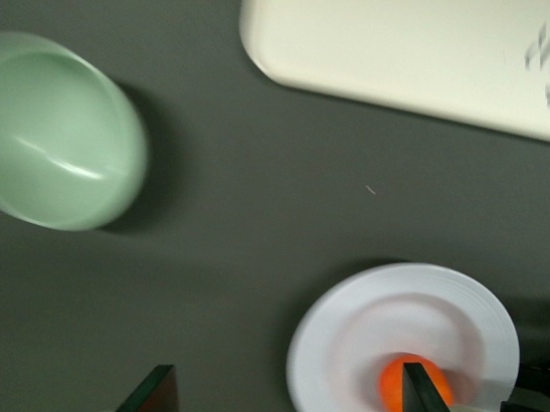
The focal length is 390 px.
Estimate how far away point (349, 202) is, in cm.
35.8
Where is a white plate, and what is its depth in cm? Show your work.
Position in the image: (433, 312)
Opposite edges: (293, 403), (505, 311)
Apparent span = sqrt((505 - 293)^2 + (403 - 311)^2) = 231 px
Physical span ≈ 21.8 cm
Distance from the camera = focal length * physical span / apparent span = 390 * 21.8 / 231 = 36.8 cm
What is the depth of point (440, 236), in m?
0.37
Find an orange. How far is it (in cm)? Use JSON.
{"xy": [390, 380], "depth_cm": 37.8}
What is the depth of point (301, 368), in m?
0.36
